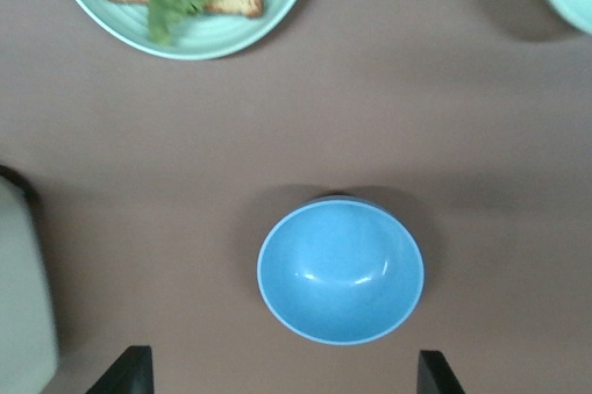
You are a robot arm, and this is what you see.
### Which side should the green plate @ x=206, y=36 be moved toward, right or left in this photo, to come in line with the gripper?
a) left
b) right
b

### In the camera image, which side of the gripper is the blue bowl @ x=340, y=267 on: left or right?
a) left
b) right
b

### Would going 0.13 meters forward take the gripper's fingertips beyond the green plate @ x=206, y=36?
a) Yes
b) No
b

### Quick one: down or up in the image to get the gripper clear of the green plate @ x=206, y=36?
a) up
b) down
b

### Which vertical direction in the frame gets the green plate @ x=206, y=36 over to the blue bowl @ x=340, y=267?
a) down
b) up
a

